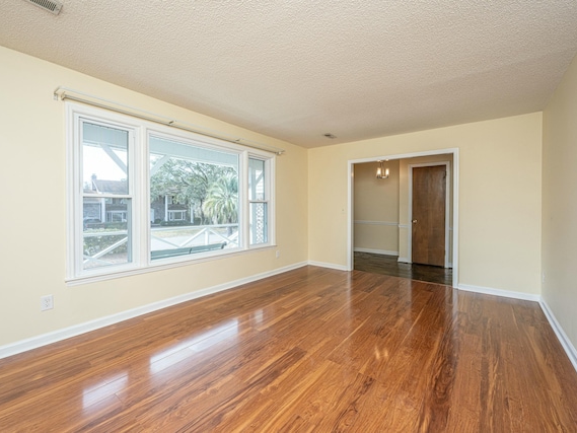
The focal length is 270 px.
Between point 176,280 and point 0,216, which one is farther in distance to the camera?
point 176,280

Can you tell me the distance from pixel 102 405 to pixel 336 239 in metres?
4.53

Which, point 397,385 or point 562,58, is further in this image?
point 562,58

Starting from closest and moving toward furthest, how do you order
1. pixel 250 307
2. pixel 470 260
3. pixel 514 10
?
pixel 514 10, pixel 250 307, pixel 470 260

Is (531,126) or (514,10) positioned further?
(531,126)

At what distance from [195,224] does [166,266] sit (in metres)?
0.73

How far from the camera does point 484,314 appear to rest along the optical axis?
325cm

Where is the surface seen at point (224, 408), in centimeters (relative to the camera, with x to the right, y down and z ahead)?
(-40, 119, 166)

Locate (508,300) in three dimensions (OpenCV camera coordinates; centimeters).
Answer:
(291, 112, 377)

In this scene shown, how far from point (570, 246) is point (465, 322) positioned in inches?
45.6

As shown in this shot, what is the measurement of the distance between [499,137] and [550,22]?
2.33 m

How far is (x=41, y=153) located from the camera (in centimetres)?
231

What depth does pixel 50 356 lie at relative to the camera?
2.16 m

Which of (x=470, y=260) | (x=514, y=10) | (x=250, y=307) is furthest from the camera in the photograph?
(x=470, y=260)

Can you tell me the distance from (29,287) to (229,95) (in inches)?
105

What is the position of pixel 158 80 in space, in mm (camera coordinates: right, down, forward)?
(-1318, -1371, 2671)

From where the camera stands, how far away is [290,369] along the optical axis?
6.84 ft

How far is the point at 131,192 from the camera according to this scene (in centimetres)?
298

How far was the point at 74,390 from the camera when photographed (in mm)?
1763

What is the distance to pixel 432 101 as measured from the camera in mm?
3313

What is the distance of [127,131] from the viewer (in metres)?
2.95

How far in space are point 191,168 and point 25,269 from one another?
206 cm

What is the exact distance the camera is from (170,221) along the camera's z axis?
3466 mm
